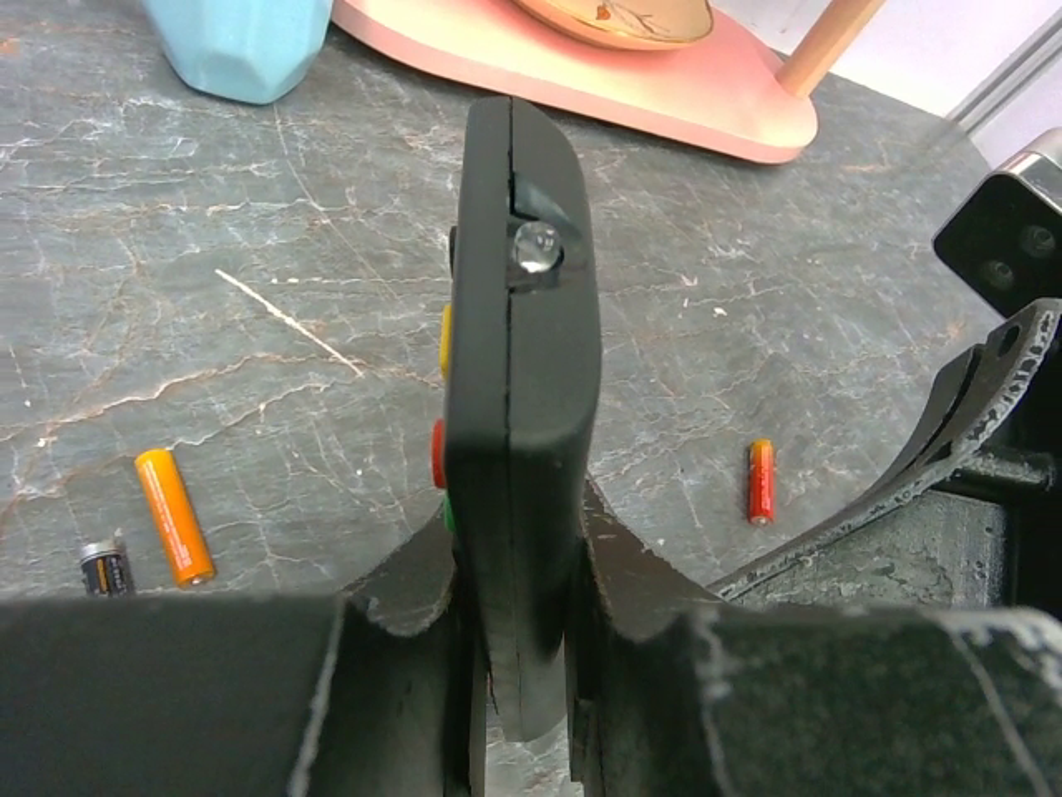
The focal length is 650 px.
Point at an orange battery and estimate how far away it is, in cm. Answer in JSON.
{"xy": [156, 465], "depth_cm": 19.6}
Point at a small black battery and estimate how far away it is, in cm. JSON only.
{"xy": [105, 563], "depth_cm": 17.8}
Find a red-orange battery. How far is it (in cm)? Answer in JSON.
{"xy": [760, 452], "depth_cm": 31.0}
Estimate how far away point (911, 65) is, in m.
0.698
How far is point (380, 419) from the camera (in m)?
0.246
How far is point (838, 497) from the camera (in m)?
0.330
